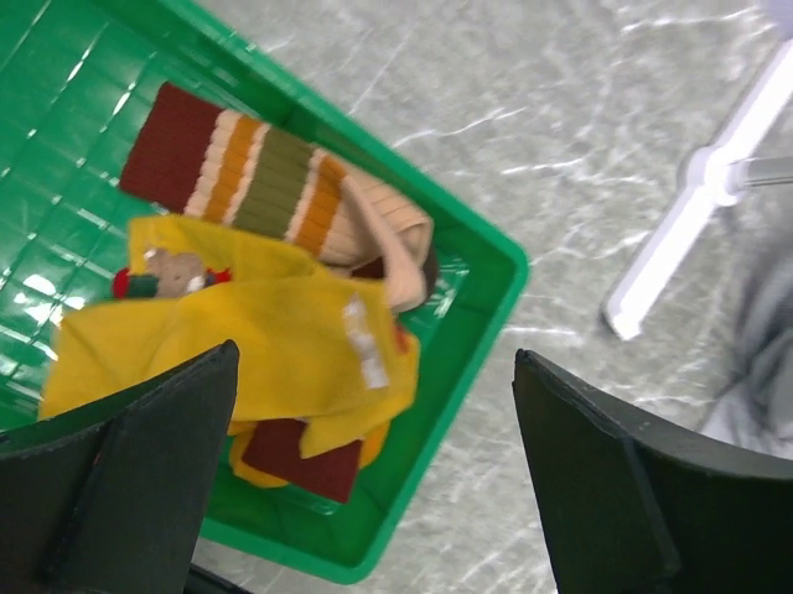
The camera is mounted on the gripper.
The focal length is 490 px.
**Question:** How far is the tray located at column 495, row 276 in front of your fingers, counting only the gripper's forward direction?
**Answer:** Around 151 millimetres forward.

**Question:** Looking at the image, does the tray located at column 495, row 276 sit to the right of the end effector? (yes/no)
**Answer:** yes

